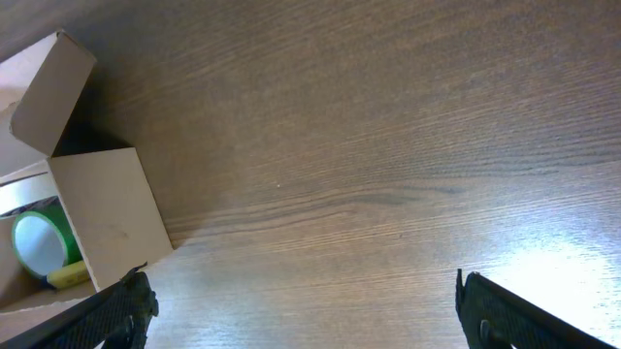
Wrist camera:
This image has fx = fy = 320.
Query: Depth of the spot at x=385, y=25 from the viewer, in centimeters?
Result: Somewhere near 27.3cm.
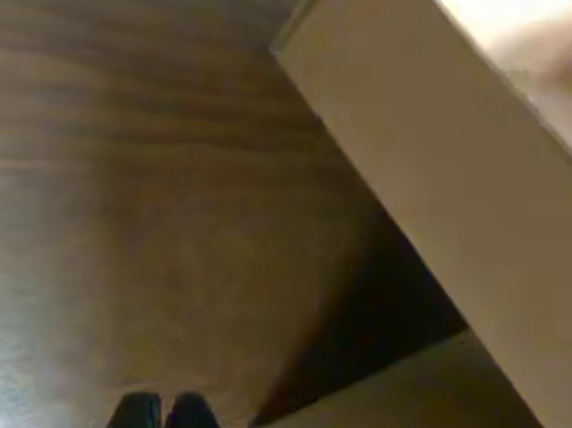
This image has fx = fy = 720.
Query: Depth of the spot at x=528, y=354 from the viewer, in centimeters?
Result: Somewhere near 13.8cm.
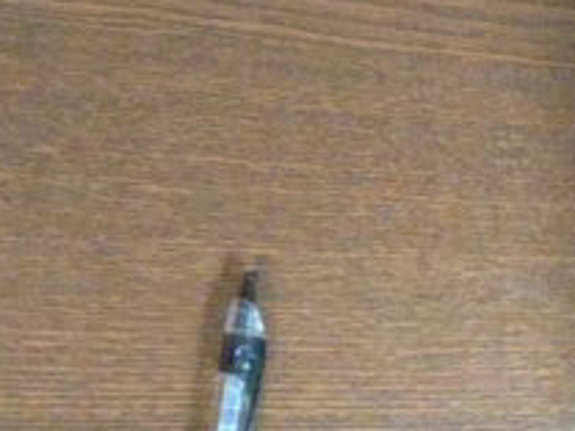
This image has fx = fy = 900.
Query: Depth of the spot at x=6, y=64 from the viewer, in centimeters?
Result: Somewhere near 29.9cm.
